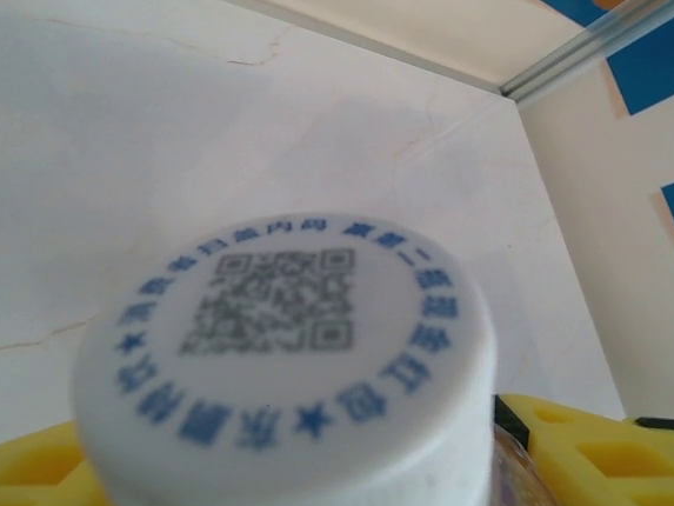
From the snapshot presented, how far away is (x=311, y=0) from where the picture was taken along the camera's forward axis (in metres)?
0.481

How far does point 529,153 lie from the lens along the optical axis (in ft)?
2.309

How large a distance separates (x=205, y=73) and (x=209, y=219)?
0.429ft

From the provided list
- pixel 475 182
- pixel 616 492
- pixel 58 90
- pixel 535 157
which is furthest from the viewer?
pixel 535 157

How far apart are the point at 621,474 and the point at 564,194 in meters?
0.733

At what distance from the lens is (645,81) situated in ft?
2.091

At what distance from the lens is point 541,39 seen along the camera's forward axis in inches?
25.86

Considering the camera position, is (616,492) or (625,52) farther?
(625,52)

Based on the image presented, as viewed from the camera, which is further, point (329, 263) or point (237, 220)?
point (237, 220)

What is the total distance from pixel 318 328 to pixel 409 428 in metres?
0.017

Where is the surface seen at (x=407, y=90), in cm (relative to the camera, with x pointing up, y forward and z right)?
(19.6, 55.4, 8.5)

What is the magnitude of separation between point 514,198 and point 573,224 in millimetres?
153

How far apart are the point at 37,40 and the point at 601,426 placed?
0.370 m

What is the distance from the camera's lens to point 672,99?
0.615m

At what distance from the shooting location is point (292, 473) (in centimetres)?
4.6

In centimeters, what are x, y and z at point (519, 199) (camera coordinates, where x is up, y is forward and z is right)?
(7.4, 63.5, 25.0)

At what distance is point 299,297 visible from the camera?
66mm

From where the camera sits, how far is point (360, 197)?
442mm

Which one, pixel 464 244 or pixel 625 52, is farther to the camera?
pixel 625 52

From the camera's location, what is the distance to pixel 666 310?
0.626m

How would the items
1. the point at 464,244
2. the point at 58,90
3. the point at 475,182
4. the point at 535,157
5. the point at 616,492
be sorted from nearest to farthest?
the point at 616,492 → the point at 58,90 → the point at 464,244 → the point at 475,182 → the point at 535,157

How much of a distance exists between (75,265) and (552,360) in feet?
1.692

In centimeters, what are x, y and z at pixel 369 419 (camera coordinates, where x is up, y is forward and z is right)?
(-1.8, 5.1, 0.4)
